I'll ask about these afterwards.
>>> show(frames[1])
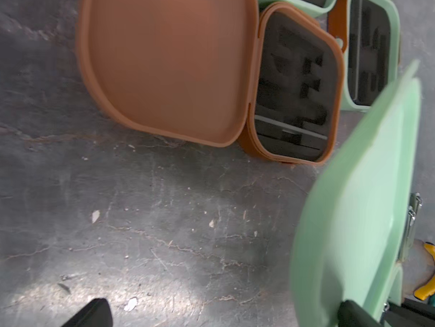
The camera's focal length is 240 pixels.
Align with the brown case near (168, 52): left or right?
left
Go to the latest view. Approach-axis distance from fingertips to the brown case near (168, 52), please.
around 7.5 centimeters
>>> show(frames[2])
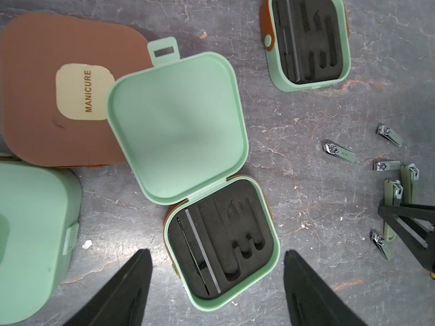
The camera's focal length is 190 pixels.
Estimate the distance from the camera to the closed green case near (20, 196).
around 13.2 centimeters
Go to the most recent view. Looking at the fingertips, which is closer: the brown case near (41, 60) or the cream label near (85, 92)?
the cream label
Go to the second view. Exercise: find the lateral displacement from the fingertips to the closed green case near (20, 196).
13.8 centimeters left
